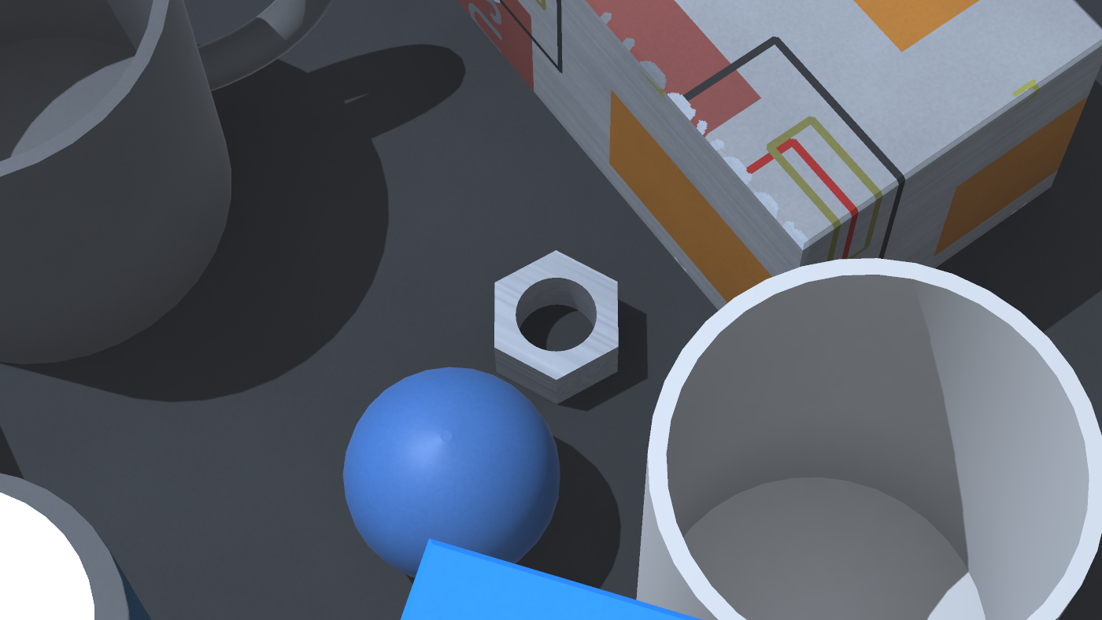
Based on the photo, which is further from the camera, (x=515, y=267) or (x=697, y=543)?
(x=515, y=267)

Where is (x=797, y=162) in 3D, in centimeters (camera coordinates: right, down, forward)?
(4.7, -2.8, 42.5)

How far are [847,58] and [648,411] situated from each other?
0.288 feet

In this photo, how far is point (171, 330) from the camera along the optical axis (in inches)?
18.98

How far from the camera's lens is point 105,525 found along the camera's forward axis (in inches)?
18.27

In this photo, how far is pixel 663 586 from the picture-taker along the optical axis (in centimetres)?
37.2

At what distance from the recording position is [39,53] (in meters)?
0.506

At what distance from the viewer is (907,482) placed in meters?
0.450

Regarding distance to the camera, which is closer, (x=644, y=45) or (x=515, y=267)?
(x=644, y=45)

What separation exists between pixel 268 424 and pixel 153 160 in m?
0.067

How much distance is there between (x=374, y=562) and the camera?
18.11 inches

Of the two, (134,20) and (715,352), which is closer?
(715,352)

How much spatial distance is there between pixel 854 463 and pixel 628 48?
9.5 centimetres

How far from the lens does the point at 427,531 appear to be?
1.397ft

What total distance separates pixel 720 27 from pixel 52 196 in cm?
13.2

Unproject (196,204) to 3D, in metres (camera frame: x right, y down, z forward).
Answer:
(-0.074, -0.022, 0.467)

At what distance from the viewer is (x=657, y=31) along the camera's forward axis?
43.7 centimetres
